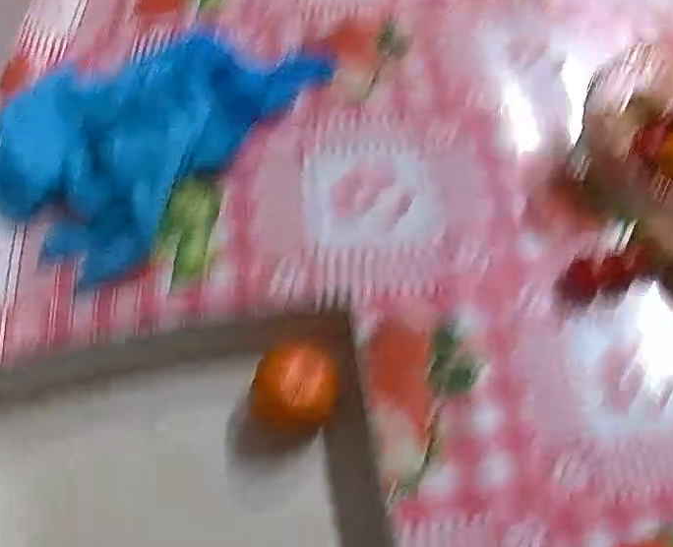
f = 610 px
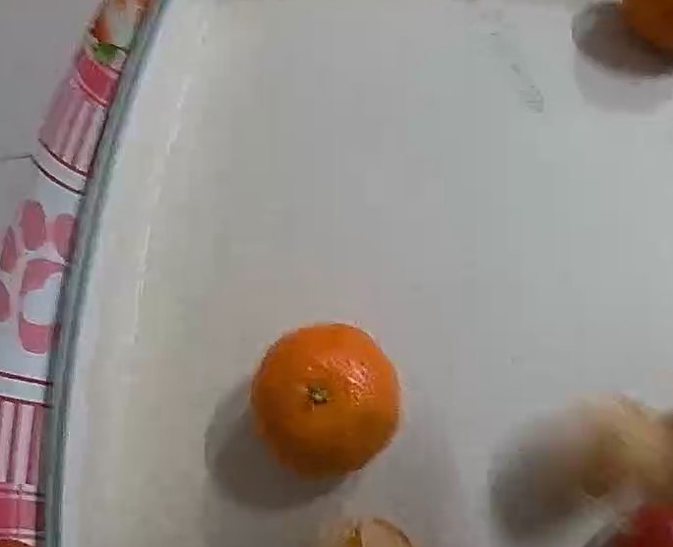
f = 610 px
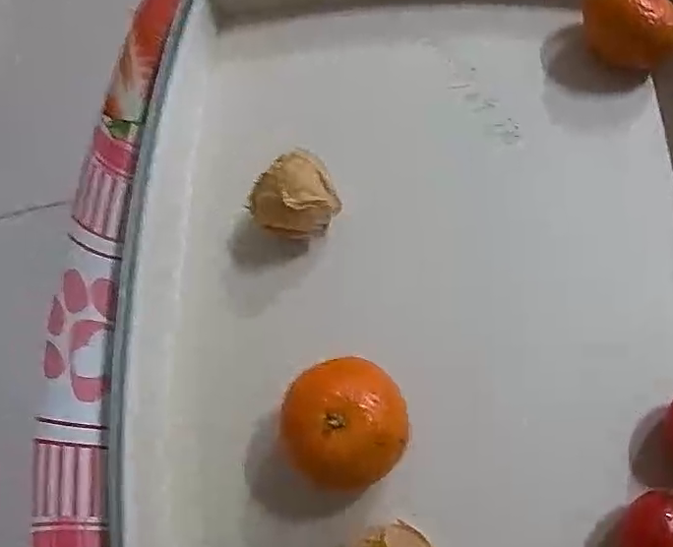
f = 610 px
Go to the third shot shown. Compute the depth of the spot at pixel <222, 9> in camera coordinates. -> 0.253 m
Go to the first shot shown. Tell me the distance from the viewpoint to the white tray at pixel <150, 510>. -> 0.262 m
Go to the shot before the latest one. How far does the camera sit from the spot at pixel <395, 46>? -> 0.205 m
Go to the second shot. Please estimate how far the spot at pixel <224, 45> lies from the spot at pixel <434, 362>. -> 0.139 m
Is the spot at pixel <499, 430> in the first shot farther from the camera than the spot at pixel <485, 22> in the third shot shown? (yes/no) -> yes
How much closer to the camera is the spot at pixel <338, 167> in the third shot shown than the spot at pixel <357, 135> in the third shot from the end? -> 0.146 m
